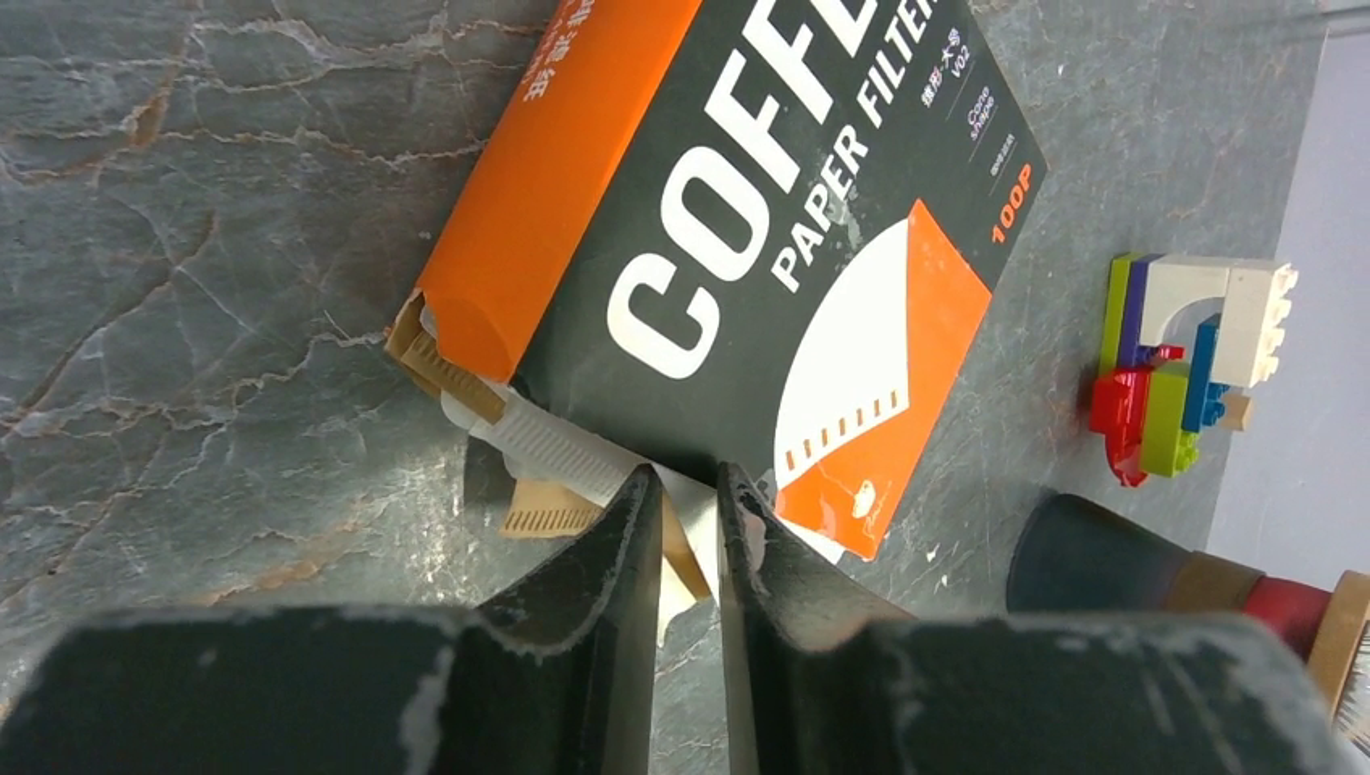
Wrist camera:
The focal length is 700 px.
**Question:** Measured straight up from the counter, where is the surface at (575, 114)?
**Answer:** around 4.9 cm

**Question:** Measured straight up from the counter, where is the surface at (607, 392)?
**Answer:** around 5.5 cm

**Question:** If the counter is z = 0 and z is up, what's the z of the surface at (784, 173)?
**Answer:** around 5.6 cm

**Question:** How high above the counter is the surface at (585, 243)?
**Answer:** around 5.5 cm

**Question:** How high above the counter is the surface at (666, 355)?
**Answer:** around 5.5 cm

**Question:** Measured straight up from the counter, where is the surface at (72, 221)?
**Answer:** around 0.0 cm

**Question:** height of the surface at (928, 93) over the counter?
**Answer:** around 5.7 cm

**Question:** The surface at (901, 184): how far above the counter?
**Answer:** around 5.7 cm

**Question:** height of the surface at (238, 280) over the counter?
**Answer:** around 0.0 cm

